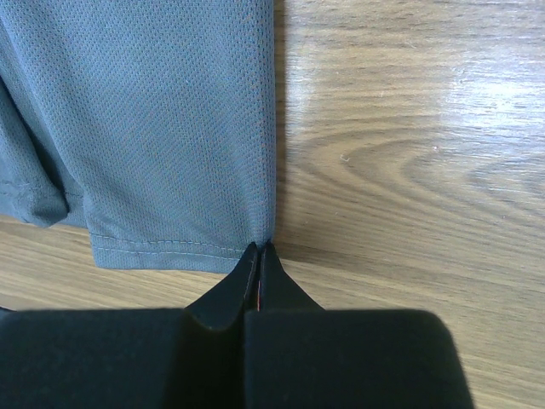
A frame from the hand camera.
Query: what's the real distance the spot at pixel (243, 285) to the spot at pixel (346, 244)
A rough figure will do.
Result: 2 inches
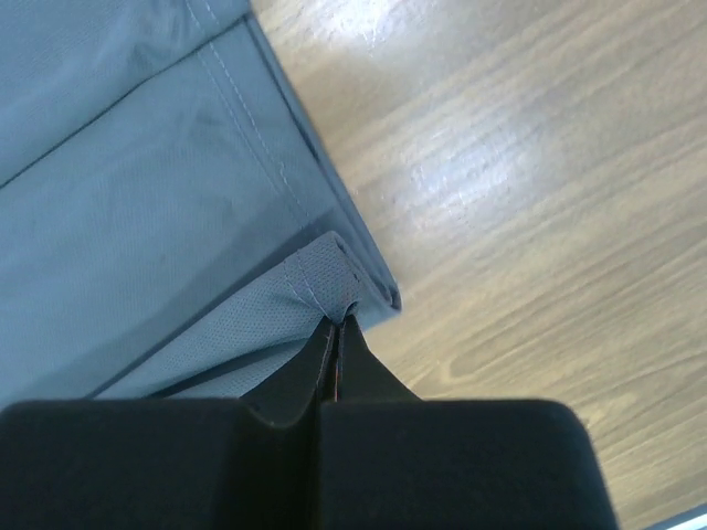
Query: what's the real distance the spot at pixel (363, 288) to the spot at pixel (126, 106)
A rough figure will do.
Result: 5 inches
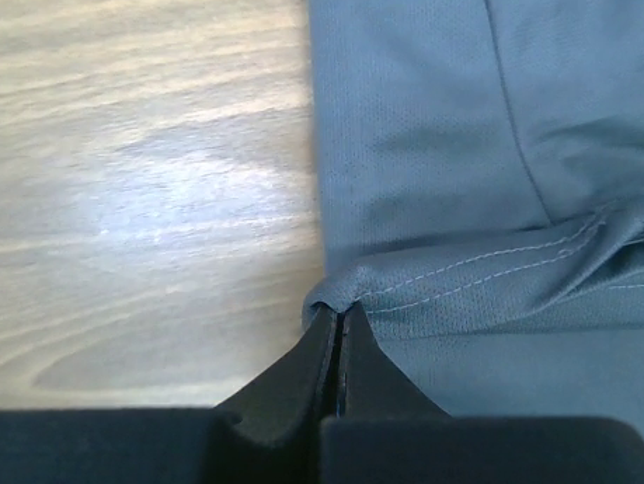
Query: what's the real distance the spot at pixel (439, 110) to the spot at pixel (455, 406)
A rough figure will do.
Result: 4 inches
